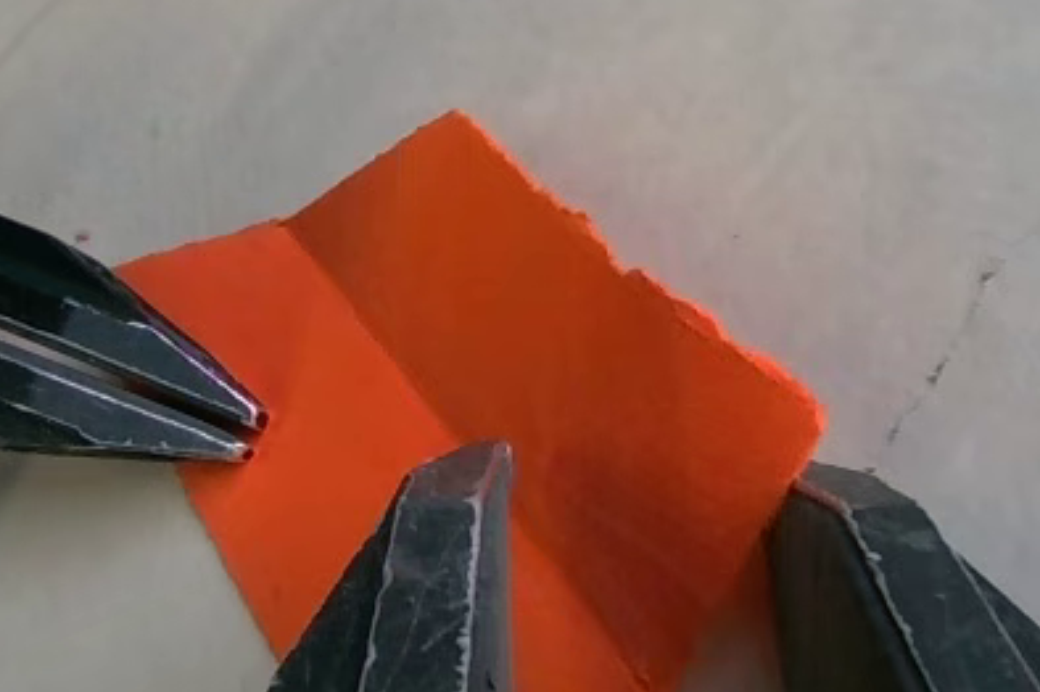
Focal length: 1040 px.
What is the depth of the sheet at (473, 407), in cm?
13.8
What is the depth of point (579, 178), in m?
0.143
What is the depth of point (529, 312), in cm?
12.9
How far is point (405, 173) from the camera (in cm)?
15.6
